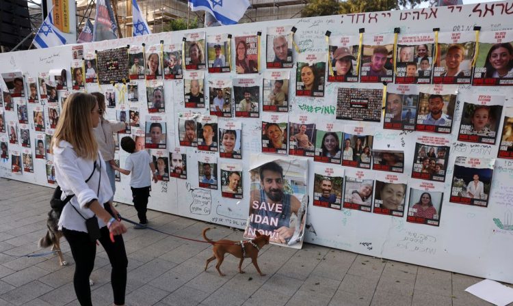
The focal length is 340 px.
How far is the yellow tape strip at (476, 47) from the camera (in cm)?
356.6
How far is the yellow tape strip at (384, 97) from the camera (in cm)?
402.3
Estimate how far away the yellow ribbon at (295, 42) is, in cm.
446.9
